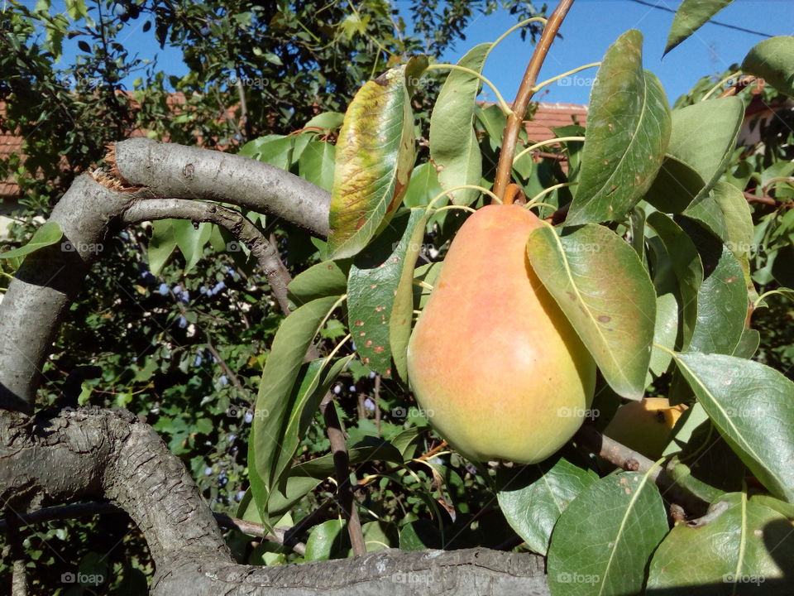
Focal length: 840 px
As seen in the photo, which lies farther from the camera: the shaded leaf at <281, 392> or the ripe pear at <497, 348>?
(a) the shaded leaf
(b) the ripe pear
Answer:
(a) the shaded leaf
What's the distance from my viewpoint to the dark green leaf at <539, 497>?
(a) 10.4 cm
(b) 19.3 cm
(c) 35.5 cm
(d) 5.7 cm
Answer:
(c) 35.5 cm
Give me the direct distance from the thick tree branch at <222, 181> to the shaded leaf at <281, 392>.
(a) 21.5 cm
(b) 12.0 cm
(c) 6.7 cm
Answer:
(b) 12.0 cm
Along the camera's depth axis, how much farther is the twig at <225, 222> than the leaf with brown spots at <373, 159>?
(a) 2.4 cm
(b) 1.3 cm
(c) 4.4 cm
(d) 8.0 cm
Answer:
(d) 8.0 cm
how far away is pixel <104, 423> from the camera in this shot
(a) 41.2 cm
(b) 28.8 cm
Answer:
(a) 41.2 cm
